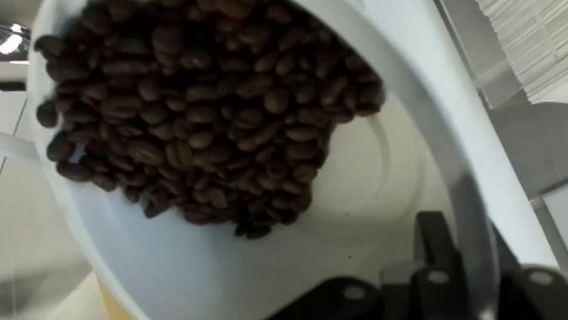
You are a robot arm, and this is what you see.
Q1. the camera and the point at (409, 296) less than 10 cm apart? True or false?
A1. false

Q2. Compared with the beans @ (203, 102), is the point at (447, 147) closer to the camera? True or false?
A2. true

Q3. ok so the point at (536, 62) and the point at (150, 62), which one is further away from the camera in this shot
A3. the point at (536, 62)

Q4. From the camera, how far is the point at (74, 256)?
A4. approx. 96.5 cm

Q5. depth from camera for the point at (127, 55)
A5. approx. 17.4 cm

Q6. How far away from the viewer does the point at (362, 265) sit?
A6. approx. 19.7 cm

